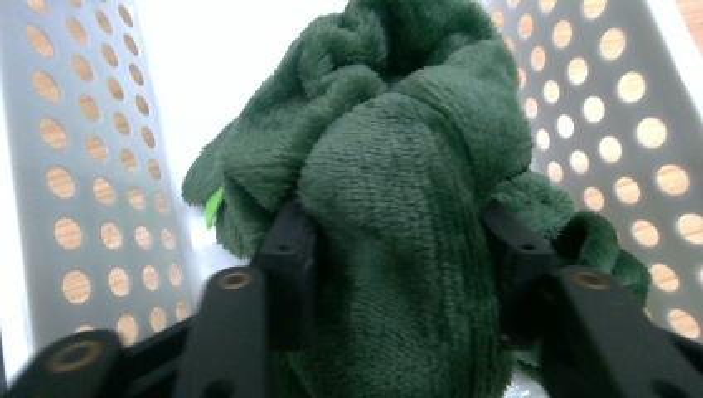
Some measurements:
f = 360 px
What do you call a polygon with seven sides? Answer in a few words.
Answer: A heptagon
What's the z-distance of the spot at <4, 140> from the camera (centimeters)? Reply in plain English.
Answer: About 8.2 cm.
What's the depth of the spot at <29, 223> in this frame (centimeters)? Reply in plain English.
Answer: Roughly 8.2 cm.
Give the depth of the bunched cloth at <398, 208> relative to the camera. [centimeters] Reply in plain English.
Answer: 7.6 cm from the camera.
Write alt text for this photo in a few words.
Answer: Gripper over a green cloth in a basket
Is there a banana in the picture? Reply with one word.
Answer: No
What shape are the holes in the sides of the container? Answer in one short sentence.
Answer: The holes are round.
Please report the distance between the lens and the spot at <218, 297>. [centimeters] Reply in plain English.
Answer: Approximately 6.5 cm.
